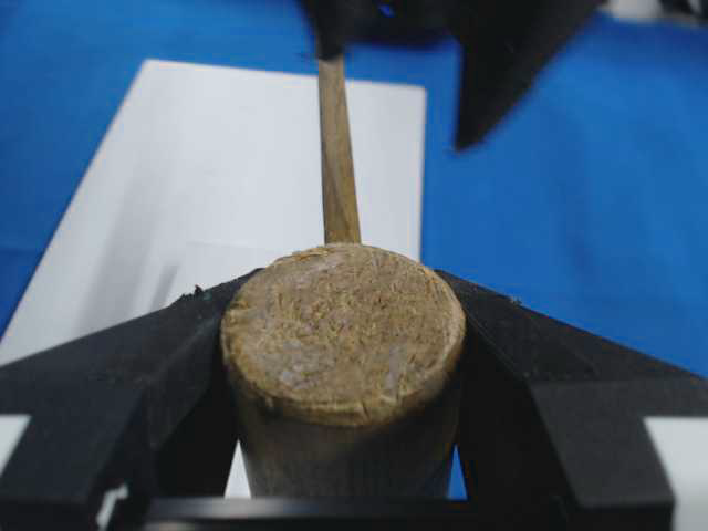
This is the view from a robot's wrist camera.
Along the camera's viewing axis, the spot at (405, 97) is 54.7 cm out.
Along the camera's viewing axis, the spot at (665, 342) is 39.2 cm out.
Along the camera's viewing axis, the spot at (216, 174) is 48.1 cm out.
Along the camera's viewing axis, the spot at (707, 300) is 41.4 cm out.
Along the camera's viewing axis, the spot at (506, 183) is 48.4 cm out.
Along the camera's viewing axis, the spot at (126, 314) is 39.6 cm out.
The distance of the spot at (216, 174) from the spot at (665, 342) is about 30.0 cm.
